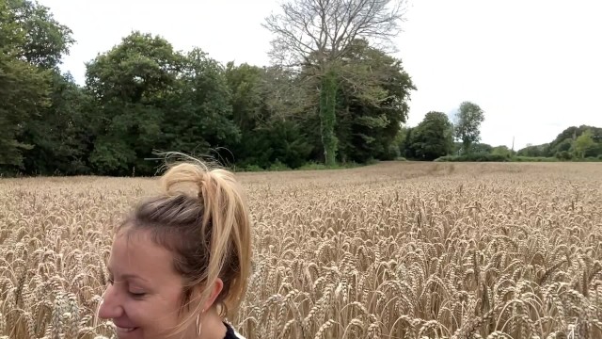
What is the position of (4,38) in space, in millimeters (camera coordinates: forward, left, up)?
(29875, 18287, 8086)

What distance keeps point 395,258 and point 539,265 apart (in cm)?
106

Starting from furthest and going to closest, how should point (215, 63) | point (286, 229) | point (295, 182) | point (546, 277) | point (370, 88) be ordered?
point (215, 63), point (370, 88), point (295, 182), point (286, 229), point (546, 277)

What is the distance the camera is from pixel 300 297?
112 inches

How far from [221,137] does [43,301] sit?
38586 mm

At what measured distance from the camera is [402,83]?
55.0 meters

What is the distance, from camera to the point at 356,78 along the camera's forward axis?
122 ft

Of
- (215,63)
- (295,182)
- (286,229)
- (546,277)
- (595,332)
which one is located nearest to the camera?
(595,332)

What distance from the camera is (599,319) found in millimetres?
2449

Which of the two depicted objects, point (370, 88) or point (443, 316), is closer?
point (443, 316)

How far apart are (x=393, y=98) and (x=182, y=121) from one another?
25352 mm

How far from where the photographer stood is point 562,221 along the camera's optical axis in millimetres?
5371

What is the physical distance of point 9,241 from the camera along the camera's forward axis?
12.9 feet

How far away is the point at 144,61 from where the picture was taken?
3697cm

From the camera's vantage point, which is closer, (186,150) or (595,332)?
(595,332)

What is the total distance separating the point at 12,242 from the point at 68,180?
58.4 ft

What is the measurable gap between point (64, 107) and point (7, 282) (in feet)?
120

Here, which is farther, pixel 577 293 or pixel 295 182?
pixel 295 182

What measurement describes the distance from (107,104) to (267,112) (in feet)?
50.1

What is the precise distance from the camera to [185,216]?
1.61m

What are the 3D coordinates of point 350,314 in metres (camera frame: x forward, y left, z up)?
(2.71, -0.28, -0.81)

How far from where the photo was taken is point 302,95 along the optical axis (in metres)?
35.4

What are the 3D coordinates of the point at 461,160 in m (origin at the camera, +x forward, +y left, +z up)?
(66.69, -22.06, 1.23)
